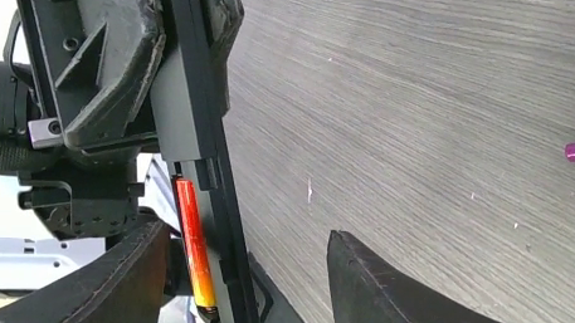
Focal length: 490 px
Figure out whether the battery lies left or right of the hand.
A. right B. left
B.
